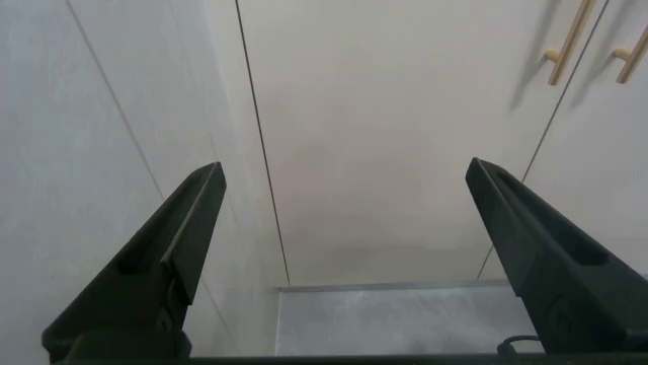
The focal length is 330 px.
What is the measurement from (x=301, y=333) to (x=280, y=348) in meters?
0.053

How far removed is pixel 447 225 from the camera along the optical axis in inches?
24.02

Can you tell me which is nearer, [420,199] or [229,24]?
[229,24]

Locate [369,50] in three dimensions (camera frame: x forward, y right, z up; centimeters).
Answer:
(40.3, 5.6, 16.7)

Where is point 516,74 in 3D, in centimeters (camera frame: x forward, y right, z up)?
(42.3, 25.0, 14.5)

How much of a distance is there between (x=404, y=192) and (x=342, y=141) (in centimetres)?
14.7

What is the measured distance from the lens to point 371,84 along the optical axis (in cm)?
43.2

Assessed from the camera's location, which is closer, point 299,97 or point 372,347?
point 299,97

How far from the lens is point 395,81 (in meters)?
0.429

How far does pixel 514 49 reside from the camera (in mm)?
402

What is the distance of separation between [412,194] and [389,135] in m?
0.127

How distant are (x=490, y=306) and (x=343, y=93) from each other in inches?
24.67

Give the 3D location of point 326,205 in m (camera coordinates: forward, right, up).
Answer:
(0.573, 0.005, -0.031)

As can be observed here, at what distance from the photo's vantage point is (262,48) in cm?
40.4

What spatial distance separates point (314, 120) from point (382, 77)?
0.108 metres

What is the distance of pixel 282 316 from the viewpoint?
75.4cm

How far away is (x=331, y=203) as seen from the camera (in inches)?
22.41

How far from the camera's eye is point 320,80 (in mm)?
428

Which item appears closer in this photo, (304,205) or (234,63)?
(234,63)

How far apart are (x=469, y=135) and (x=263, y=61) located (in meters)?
0.308

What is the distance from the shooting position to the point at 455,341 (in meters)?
0.714
